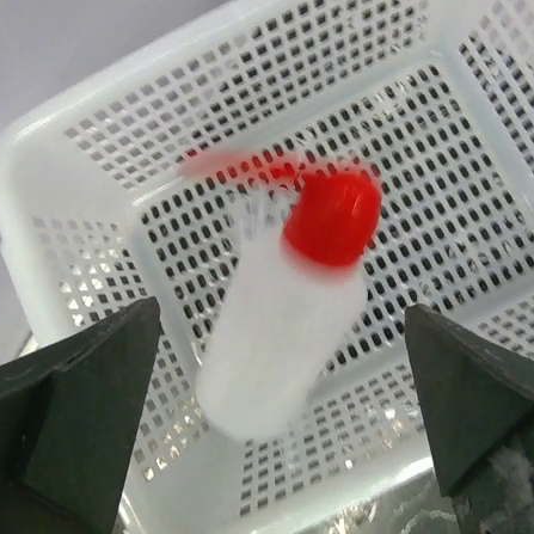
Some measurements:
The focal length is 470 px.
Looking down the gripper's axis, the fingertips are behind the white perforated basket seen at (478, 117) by 21.6 cm.
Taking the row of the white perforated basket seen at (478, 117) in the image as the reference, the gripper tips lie below it.
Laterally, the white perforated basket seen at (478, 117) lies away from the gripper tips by 14.1 cm right.
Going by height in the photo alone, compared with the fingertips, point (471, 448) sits lower.
